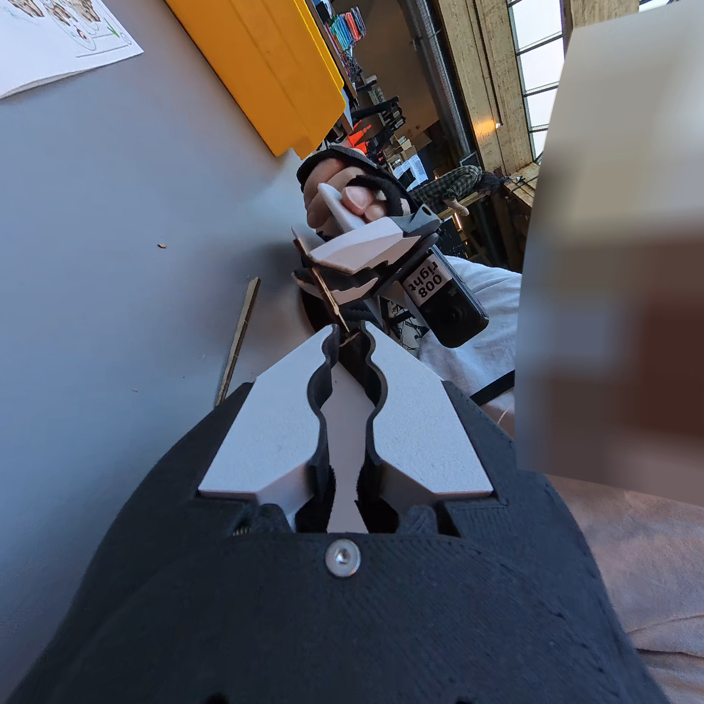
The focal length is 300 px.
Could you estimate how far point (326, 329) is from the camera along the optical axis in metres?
0.126

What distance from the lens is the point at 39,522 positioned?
0.083 metres

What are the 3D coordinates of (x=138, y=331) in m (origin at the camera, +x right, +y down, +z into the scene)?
(-0.094, -0.009, 0.130)

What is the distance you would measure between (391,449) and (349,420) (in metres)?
0.196

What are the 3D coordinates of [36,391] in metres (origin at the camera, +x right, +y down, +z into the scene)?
(-0.100, 0.012, 0.094)

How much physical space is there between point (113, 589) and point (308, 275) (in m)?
0.120

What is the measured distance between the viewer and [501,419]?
0.310m

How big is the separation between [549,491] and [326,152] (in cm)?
24.2

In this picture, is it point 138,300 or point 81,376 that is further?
point 138,300

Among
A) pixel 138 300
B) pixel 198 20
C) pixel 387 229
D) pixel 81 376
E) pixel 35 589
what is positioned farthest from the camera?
pixel 198 20

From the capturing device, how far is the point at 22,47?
5.14 inches

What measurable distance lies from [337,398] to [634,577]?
256mm

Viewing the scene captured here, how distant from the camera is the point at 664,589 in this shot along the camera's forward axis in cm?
20.7

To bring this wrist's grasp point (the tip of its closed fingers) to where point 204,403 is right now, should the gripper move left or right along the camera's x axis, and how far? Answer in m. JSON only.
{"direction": "left", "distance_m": 0.071}

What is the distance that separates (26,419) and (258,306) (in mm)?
140

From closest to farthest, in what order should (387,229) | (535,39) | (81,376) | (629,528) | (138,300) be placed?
1. (81,376)
2. (138,300)
3. (387,229)
4. (629,528)
5. (535,39)

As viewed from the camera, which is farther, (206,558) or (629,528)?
(629,528)

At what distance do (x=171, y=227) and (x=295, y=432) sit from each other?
0.521 feet

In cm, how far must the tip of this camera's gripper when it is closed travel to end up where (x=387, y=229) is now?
6.0

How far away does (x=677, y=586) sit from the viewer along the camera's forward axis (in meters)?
0.205

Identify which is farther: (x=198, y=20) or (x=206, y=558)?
(x=198, y=20)

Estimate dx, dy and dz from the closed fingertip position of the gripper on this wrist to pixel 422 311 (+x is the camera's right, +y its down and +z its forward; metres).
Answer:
(0.065, -0.023, 0.117)

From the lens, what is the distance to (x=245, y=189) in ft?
0.877

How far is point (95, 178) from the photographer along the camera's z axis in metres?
0.140

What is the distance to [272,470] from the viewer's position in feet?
0.225

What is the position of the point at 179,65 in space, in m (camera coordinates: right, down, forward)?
(-0.147, -0.245, 0.252)

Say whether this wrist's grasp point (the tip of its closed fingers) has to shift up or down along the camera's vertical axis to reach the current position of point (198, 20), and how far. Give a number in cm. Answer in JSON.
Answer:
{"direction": "up", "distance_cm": 29.8}
